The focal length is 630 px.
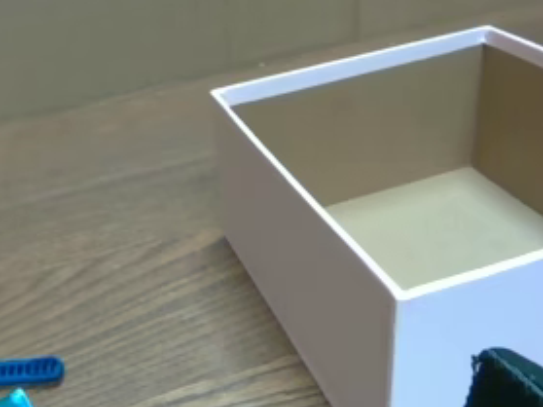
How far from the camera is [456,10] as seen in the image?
0.723m

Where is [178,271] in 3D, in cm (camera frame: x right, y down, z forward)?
(-5.8, 4.1, 38.6)

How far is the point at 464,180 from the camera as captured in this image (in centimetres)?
45.2

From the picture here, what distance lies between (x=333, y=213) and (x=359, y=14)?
12.90 inches

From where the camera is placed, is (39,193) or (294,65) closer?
(39,193)

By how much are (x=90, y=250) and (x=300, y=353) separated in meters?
0.159

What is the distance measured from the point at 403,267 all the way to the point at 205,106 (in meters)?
0.269

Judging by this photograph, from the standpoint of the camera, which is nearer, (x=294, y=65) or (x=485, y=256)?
(x=485, y=256)

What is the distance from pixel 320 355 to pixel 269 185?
8.0 cm

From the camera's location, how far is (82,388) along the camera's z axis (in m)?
0.314

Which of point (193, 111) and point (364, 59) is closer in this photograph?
point (364, 59)

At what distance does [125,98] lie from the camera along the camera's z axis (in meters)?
0.599

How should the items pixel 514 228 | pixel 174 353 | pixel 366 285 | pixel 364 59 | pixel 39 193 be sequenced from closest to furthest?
pixel 366 285 → pixel 174 353 → pixel 364 59 → pixel 514 228 → pixel 39 193

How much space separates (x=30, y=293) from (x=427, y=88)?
0.276 meters

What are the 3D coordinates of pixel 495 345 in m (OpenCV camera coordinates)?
(0.077, 0.049, 0.242)

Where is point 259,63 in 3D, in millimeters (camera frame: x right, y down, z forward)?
(-13, -145, 653)

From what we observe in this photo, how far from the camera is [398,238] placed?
0.402m

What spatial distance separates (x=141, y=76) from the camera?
0.611 metres

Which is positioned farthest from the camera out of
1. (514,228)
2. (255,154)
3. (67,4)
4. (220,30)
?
(220,30)

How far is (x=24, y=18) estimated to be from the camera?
53.4 centimetres

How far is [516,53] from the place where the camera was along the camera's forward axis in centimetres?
39.2

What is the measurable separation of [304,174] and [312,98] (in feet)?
0.168

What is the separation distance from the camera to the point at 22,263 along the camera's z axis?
39.5 centimetres
